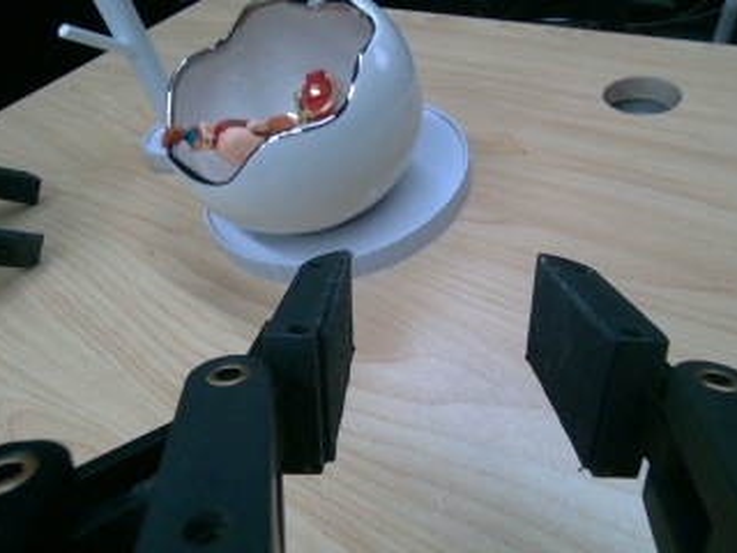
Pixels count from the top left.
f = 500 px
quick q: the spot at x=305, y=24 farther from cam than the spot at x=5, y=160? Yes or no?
No

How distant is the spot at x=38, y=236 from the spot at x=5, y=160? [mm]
About 177 mm

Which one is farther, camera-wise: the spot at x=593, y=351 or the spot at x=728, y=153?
The spot at x=728, y=153

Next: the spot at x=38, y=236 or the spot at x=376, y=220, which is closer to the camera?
The spot at x=376, y=220

